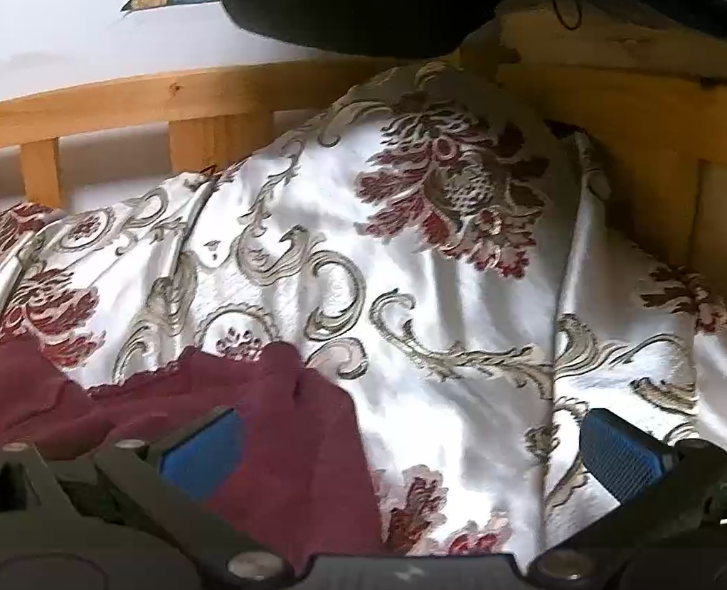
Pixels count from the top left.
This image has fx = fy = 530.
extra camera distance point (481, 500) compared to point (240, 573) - 0.129 m
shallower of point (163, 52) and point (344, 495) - Point (344, 495)
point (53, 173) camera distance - 0.533 m
